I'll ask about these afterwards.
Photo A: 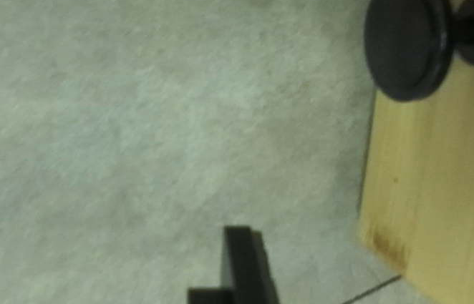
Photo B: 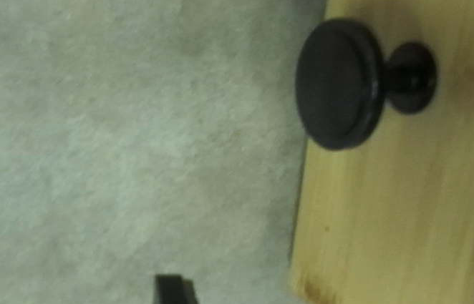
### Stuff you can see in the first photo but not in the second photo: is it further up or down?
Down

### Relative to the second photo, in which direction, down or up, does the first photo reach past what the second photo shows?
Down

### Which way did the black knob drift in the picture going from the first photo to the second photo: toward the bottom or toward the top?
Toward the bottom

